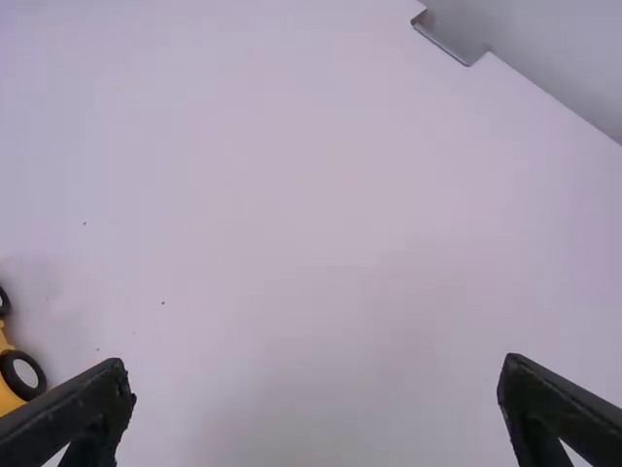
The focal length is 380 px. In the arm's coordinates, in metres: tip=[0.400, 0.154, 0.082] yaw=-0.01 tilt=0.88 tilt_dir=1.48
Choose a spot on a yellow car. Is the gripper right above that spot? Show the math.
Yellow car: at (22, 377)
Where the gripper would land: (293, 393)
Offset right in the image ≈ -0.129 m
Offset up in the image ≈ 0.006 m
Image right, in the arm's axes = (cos(yaw), sin(yaw)) = (cos(-0.01), sin(-0.01)) = (1.000, -0.010)
Image up, in the arm's axes = (-sin(yaw), cos(yaw)) = (0.010, 1.000)
Move = offset right * image right + offset up * image up = -0.129 * (1.000, -0.010) + 0.006 * (0.010, 1.000) = (-0.129, 0.007) m
Goal = tip + move = (0.400, 0.154) + (-0.129, 0.007) = (0.271, 0.161) m
Length of the move = sqrt((-0.129)^2 + 0.007^2) = 0.129 m
Lined up (within 0.02 m)? 0.129 >= 0.02, so no
